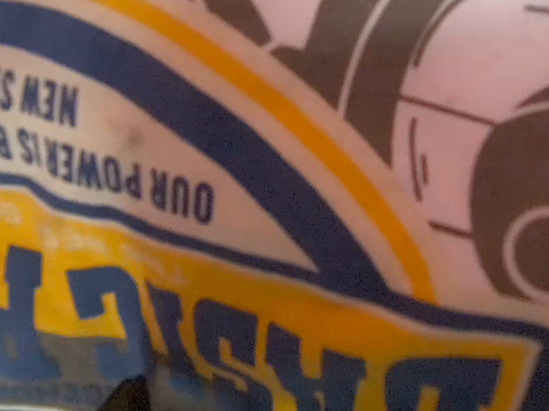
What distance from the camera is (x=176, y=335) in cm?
10.5

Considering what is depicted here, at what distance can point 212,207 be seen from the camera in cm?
9.7

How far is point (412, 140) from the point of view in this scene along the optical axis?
8.4 cm

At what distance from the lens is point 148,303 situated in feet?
0.347

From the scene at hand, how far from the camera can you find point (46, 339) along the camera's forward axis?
11.6cm

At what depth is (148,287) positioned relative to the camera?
105 mm

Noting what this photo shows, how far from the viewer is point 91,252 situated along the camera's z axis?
0.107 m

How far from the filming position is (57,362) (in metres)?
0.117

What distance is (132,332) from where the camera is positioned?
0.109 metres
